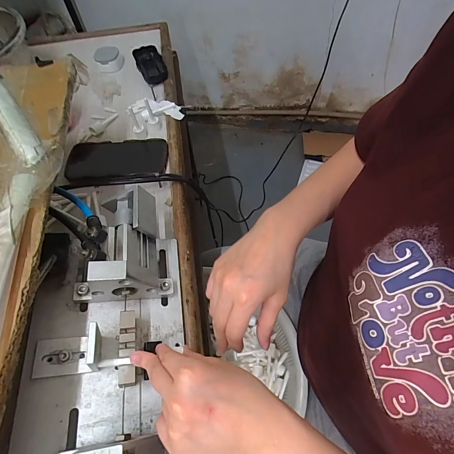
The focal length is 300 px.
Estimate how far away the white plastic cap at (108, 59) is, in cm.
65.2
